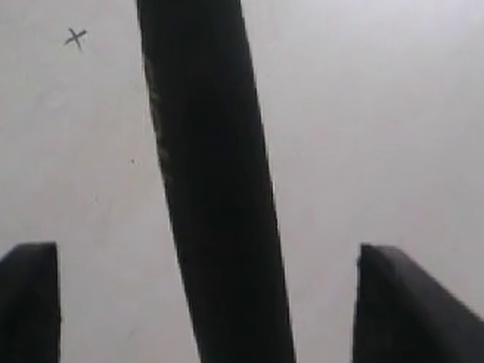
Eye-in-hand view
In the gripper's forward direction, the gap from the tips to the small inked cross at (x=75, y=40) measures 6.3 inches.
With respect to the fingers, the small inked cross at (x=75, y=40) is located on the left.
